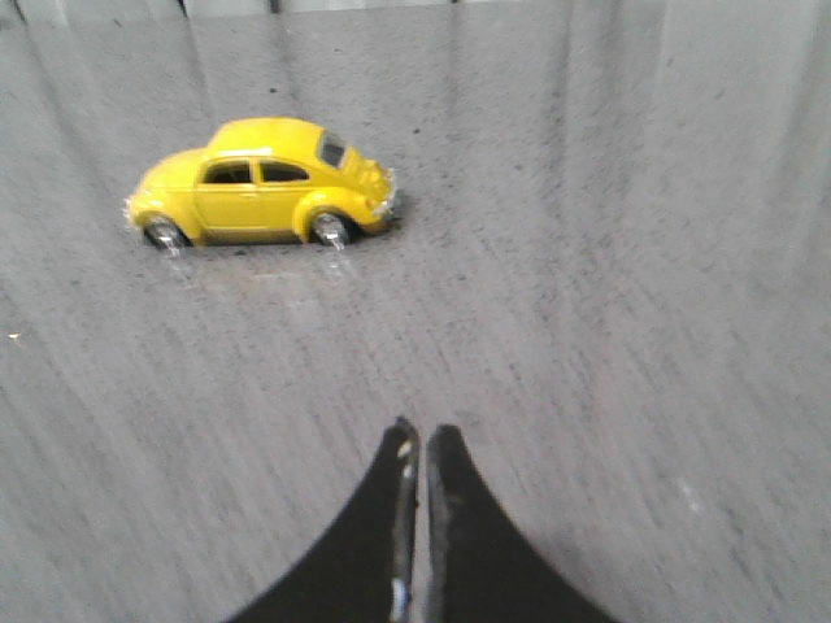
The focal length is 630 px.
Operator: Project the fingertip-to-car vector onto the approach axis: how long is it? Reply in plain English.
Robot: 15.7 cm along the approach axis.
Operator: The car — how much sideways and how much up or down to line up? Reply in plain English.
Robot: Roughly 5.7 cm left and 2.6 cm up.
